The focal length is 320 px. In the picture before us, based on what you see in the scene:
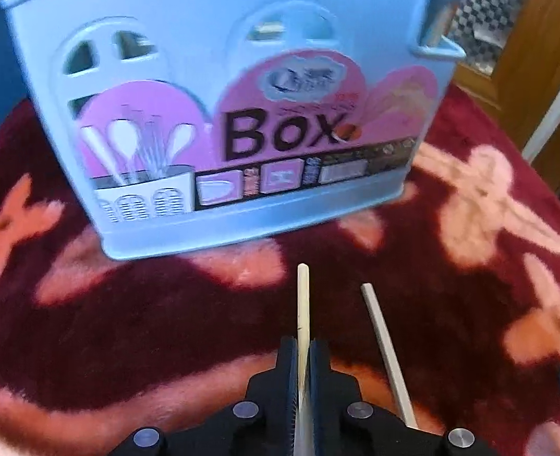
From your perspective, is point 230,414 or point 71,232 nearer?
point 230,414

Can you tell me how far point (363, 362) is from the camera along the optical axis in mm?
124

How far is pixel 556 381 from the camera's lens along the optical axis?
0.374 ft

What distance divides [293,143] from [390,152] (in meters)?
0.060

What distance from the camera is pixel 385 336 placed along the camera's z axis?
12.7 cm

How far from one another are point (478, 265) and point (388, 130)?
9.5 centimetres

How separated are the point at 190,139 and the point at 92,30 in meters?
0.056

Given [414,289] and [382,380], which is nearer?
[382,380]

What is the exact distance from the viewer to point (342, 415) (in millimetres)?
70

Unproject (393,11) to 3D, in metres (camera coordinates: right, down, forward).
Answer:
(0.039, -0.080, 0.093)

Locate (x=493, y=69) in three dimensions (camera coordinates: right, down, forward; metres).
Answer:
(0.928, -0.747, 1.088)

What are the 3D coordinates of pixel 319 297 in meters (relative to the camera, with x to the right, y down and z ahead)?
(0.018, 0.032, 0.144)

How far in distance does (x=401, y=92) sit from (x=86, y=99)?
4.95 inches

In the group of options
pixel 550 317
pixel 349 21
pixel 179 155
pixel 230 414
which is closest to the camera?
pixel 230 414

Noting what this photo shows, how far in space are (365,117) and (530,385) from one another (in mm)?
158

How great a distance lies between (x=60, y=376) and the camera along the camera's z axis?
4.24 inches

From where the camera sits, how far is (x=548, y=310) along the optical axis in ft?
0.468

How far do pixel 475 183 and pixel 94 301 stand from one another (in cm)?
26.6

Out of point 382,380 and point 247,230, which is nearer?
point 382,380

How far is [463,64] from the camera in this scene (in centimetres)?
115.2

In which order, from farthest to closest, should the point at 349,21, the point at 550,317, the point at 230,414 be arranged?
the point at 550,317
the point at 349,21
the point at 230,414

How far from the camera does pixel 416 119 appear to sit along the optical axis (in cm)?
14.8

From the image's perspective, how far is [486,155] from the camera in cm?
24.9
